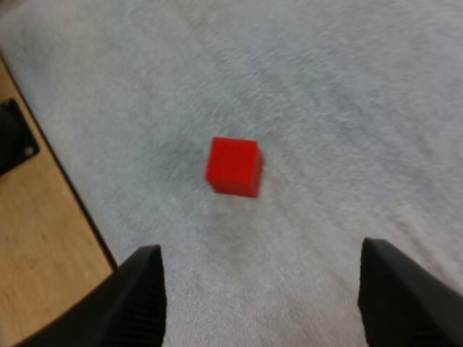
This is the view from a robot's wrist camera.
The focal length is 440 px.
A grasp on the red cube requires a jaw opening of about 4.9cm.
